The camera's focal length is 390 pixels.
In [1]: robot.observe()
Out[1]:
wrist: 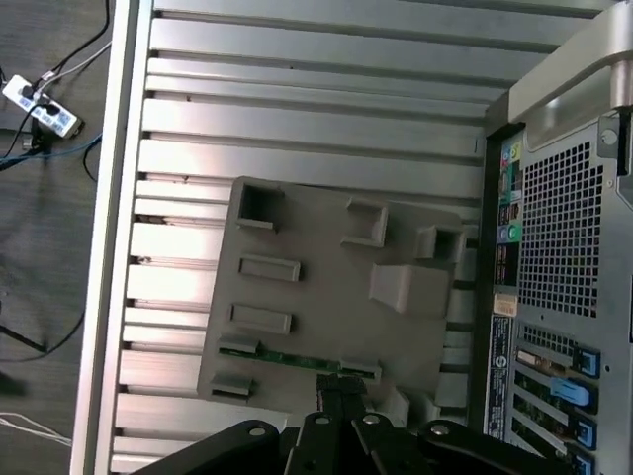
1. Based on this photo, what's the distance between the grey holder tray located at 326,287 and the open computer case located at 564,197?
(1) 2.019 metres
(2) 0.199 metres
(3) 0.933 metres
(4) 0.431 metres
2
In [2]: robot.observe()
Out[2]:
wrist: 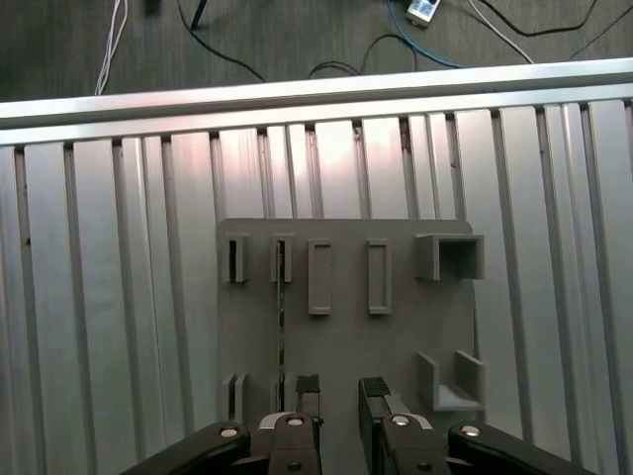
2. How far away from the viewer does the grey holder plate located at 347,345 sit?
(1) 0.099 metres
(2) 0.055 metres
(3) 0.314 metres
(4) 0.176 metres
3
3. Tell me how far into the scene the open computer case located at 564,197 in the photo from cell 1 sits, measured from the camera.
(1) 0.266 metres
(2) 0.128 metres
1
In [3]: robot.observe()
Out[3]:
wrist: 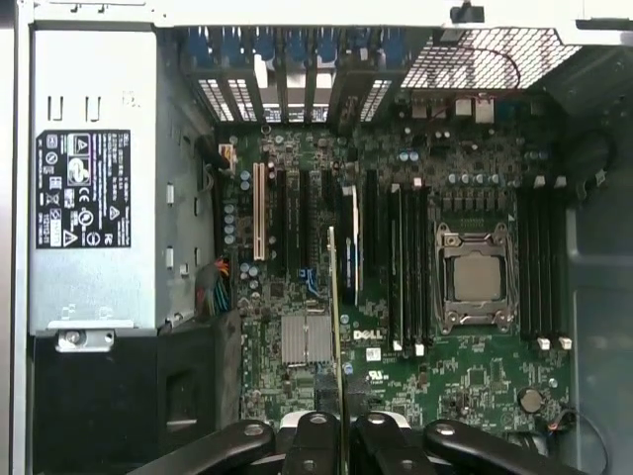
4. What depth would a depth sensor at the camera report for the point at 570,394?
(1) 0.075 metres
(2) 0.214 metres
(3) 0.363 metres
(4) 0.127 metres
3
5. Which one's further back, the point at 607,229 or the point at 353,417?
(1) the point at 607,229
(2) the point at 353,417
1
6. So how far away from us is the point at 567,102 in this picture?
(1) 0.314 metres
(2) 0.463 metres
1
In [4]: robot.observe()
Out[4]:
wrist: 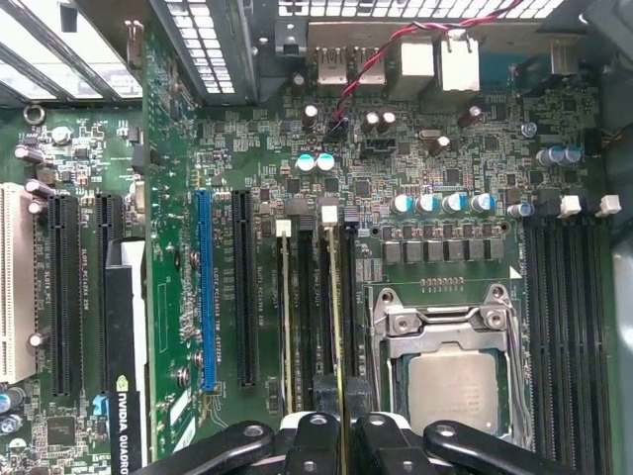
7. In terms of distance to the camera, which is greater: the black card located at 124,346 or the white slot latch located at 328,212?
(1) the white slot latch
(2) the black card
1
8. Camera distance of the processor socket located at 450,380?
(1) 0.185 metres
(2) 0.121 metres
1
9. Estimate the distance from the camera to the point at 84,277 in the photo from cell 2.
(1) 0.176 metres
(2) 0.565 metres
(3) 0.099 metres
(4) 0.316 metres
4
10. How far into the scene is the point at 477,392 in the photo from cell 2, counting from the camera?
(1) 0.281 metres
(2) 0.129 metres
1
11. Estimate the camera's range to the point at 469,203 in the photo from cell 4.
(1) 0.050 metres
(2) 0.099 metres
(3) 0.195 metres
3
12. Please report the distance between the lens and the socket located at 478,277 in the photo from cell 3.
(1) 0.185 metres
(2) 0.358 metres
2
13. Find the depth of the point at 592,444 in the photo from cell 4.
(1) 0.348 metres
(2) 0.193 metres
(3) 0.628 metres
2
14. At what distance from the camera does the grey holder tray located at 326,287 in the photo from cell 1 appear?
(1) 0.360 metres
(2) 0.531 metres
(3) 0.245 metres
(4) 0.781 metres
1
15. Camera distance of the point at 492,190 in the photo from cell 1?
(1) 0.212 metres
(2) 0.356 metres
2
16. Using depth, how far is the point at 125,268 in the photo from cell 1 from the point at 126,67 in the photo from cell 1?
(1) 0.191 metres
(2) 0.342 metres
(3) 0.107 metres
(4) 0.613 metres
1
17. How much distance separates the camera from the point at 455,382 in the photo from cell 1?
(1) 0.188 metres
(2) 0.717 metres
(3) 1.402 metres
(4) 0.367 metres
4
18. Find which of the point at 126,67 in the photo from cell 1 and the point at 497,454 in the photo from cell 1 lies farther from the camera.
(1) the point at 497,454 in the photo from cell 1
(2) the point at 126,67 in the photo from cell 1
2
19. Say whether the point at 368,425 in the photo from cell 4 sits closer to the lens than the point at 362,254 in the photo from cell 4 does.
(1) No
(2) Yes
2
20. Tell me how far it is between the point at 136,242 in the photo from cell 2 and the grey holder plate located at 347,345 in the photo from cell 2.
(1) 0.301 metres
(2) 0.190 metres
2
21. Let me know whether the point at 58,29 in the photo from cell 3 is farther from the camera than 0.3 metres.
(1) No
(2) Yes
1
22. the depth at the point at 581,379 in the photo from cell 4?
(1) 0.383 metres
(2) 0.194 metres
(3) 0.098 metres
2
